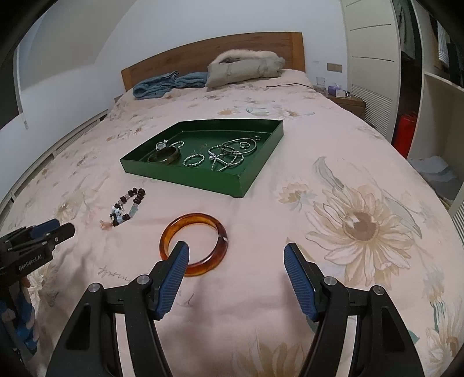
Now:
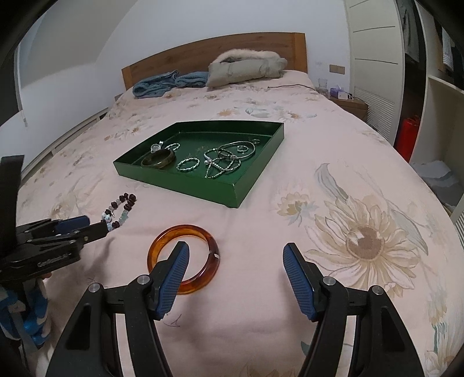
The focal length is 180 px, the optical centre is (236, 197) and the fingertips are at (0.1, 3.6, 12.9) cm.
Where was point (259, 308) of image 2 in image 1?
[265, 286]
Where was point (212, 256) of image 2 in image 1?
[221, 240]
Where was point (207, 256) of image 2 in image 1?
[216, 240]
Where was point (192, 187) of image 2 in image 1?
[199, 180]
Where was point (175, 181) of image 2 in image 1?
[182, 176]
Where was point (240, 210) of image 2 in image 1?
[245, 199]
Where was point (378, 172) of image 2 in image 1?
[373, 164]
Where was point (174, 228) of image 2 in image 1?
[184, 216]
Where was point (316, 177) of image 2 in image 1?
[314, 169]
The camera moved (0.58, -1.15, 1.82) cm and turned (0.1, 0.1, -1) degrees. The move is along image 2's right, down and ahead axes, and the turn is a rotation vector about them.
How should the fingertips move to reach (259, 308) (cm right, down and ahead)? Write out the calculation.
Match in image 1: (265, 286)
Lens distortion: too large to triangulate
Estimated depth ≈ 12.0 cm
Right of the camera ≈ 1.9 cm
Down from the camera ≈ 8.7 cm
From the fingertips = (right, down, depth) - fingertips = (1.9, 8.7, 12.0) - (0.1, 3.6, 12.9) = (1.8, 5.1, -0.9) cm
Would the fingertips close on that exact spot? no
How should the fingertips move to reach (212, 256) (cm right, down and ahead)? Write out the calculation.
Match in image 1: (221, 240)
Lens distortion: too large to triangulate
Estimated depth ≈ 15.6 cm
Right of the camera ≈ -2.2 cm
Down from the camera ≈ 5.4 cm
From the fingertips = (right, down, depth) - fingertips = (-2.2, 5.4, 15.6) - (0.1, 3.6, 12.9) = (-2.3, 1.8, 2.7) cm
Would the fingertips close on that exact spot? no
